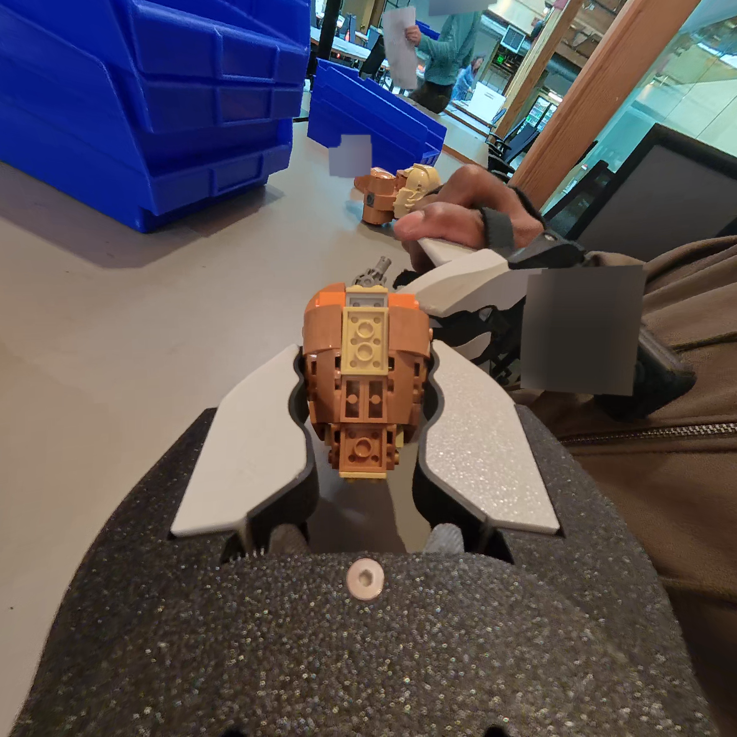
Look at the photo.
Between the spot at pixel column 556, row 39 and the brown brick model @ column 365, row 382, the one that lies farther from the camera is the spot at pixel column 556, row 39.
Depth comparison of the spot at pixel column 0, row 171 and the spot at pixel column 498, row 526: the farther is the spot at pixel column 0, row 171.
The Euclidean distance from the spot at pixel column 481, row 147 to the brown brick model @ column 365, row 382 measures 248.4 cm.
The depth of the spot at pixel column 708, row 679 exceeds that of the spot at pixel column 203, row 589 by 7.0 cm.
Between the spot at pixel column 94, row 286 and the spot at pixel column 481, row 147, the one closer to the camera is the spot at pixel column 94, row 286.
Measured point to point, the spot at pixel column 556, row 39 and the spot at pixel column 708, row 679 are 631.0 cm apart.
